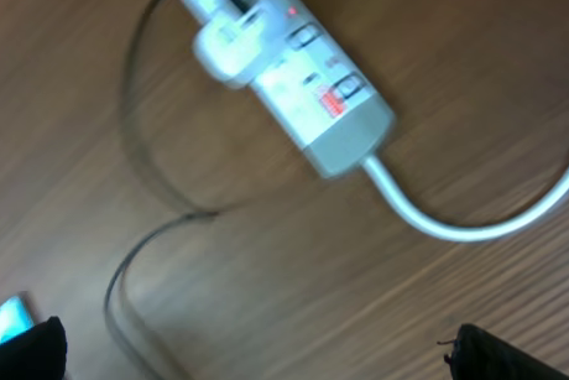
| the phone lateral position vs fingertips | Left by 26.7 cm. |
